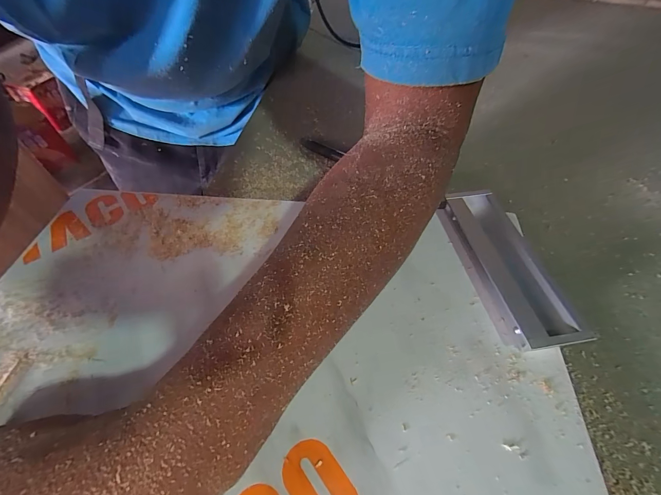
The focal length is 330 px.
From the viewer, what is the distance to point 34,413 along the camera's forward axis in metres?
0.18

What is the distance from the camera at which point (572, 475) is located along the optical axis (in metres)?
0.15

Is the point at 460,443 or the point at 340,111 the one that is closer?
the point at 460,443

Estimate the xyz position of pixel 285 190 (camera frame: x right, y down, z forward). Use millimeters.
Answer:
(-44, -55, 317)

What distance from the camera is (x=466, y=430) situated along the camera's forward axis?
169mm

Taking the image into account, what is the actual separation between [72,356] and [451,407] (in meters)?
0.23

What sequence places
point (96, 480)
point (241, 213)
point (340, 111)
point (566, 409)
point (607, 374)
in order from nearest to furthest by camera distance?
1. point (96, 480)
2. point (566, 409)
3. point (607, 374)
4. point (241, 213)
5. point (340, 111)

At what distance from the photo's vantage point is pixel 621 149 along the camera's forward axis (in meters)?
0.43

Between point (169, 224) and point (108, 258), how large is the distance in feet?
0.16

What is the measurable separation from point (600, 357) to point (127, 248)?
34.2cm

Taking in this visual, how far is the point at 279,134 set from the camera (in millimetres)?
381

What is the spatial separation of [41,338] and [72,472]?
145mm

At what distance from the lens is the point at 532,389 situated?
180 mm

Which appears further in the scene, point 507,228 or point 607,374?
point 507,228

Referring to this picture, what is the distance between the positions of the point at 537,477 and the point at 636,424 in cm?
8.1

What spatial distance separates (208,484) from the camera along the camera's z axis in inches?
4.67

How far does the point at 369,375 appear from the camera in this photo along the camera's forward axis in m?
0.19

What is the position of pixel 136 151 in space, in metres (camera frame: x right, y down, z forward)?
(-0.318, -0.158, 0.535)

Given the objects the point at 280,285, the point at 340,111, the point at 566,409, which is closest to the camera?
the point at 280,285

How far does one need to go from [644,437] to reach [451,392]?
0.361ft

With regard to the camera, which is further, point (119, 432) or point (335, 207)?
point (335, 207)

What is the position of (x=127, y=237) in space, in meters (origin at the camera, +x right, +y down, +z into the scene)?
(-0.161, -0.008, 0.259)

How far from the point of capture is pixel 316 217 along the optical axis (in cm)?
17.8
